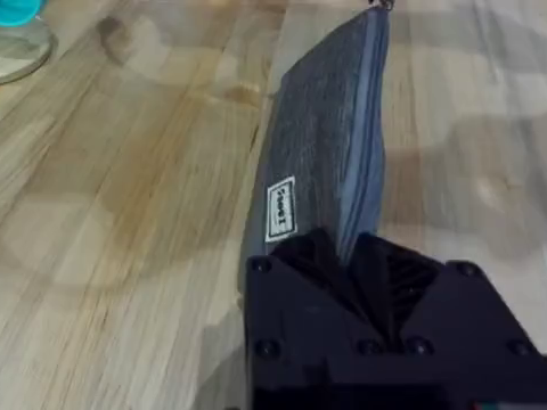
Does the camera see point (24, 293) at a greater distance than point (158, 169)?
no

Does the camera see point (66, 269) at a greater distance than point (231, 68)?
no

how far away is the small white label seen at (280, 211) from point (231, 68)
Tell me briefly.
Straight line: 191 mm.

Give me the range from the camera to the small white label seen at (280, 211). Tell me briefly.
Estimated at 229 mm.

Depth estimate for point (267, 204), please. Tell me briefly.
Looks like 239 mm.

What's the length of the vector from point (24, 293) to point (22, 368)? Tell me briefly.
Looks like 41 mm.

